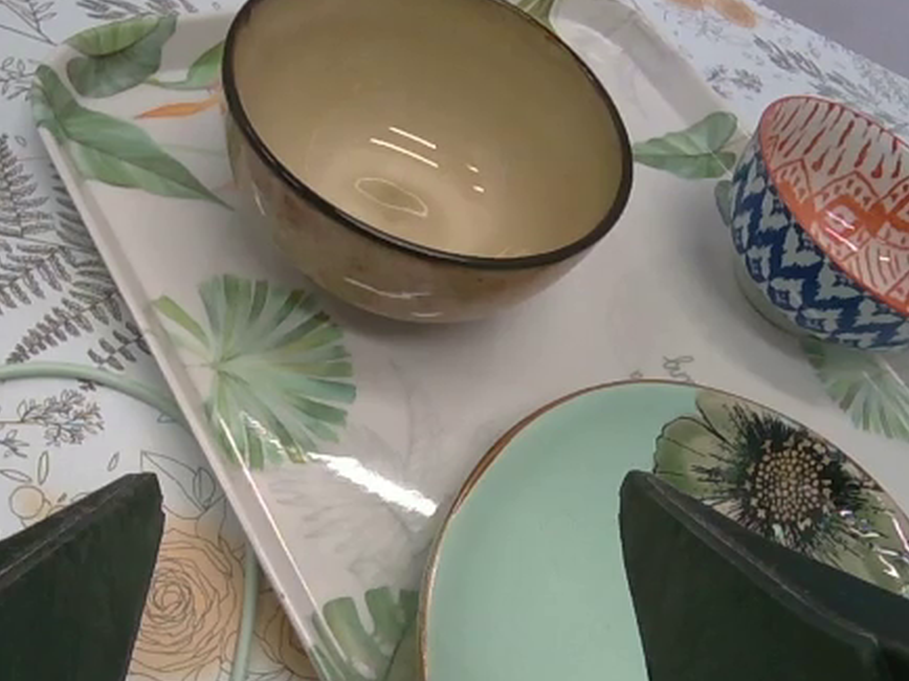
(1) After going 20 cm forward, am I still short of the tray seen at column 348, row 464?
Solution: No
(2) depth from camera for the bowl seen at column 428, row 149
Give it in centimetres. Round it. Reply in plain English.
Solution: That's 30 cm.
(3) Relative to where the hand is now, is the tray left or right? Reply in plain English.
Solution: Left, as far as I can tell.
